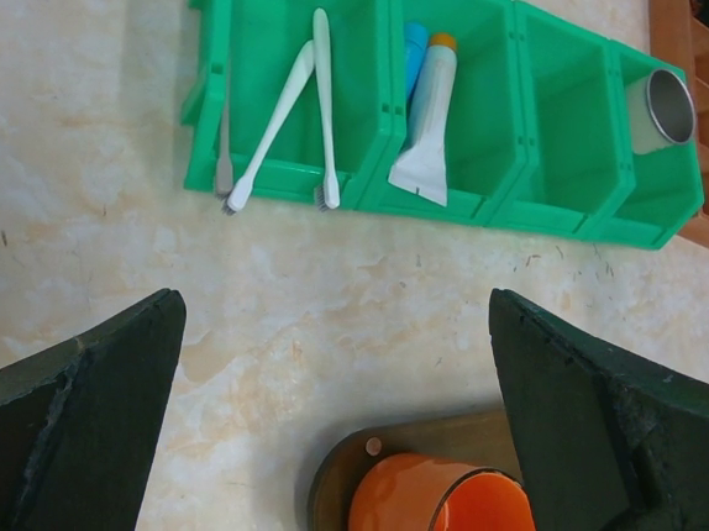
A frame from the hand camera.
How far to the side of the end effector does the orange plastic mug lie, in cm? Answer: Right by 4.8 cm
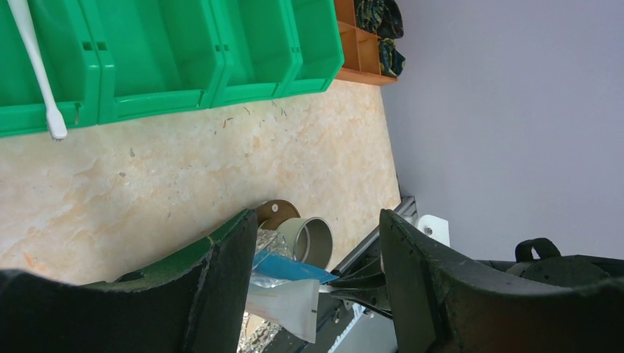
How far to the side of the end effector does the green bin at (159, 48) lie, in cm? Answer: Left by 18.3 cm
